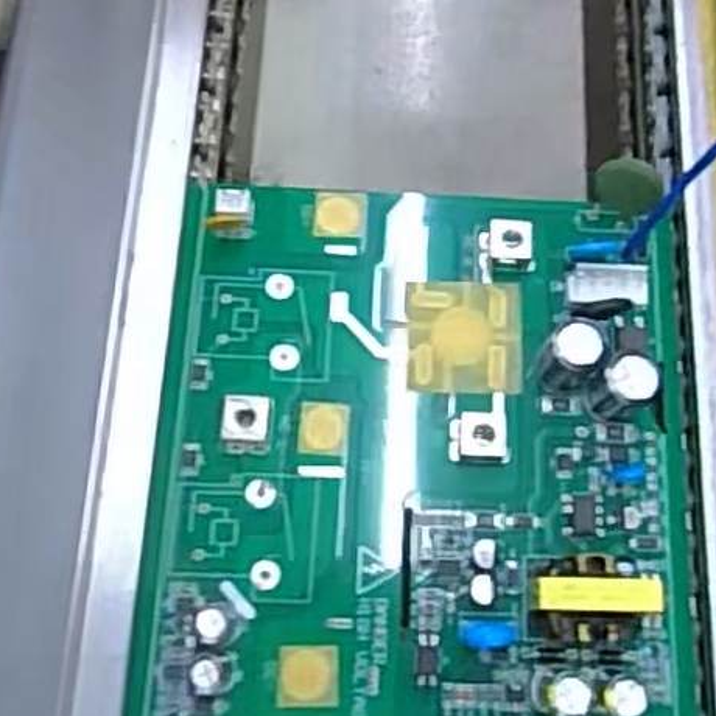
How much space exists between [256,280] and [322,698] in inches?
3.77

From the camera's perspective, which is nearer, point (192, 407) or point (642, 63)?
point (192, 407)

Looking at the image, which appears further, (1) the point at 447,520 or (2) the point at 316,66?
(2) the point at 316,66

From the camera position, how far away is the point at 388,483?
0.236m

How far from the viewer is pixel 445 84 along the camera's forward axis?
14.76 inches

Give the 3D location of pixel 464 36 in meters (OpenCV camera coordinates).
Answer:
(0.041, -0.126, 0.381)

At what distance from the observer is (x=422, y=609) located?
0.752 ft

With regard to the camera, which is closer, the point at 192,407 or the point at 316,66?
the point at 192,407

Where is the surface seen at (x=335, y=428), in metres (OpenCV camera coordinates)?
(-0.005, 0.016, 0.239)

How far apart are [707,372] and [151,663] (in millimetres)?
141

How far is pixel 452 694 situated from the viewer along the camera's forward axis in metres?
0.225

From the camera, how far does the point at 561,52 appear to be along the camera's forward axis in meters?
0.374

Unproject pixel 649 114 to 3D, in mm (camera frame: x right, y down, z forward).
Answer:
(80, -66, 264)

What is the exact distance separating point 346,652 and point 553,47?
0.813 ft

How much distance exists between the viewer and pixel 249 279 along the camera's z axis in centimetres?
24.8

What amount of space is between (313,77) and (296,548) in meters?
0.210

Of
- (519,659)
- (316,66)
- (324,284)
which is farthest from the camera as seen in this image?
(316,66)

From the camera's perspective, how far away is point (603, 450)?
0.237 meters

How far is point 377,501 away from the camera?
23.5 cm

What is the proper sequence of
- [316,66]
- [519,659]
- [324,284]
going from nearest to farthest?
[519,659] → [324,284] → [316,66]

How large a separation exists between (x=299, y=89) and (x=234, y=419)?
19.1 cm

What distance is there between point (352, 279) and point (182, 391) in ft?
0.158

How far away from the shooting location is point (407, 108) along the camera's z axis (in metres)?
0.373
